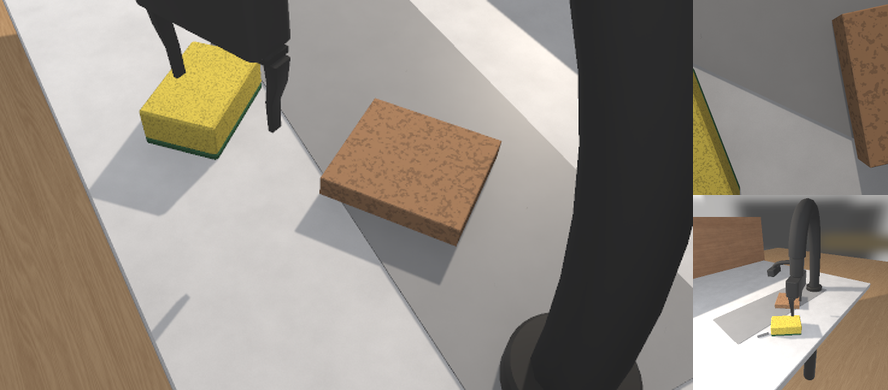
Estimate depth: the spot at <703, 91>.
=> 17.9 cm
Estimate depth: the spot at <804, 20>.
=> 18.8 cm
Estimate depth: the spot at <842, 115>.
=> 20.1 cm
Estimate depth: the spot at <693, 41>.
=> 17.3 cm
